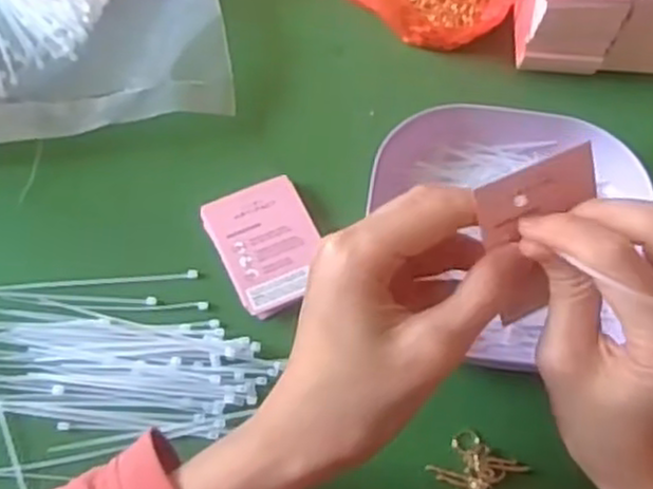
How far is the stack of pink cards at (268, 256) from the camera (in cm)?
41.3
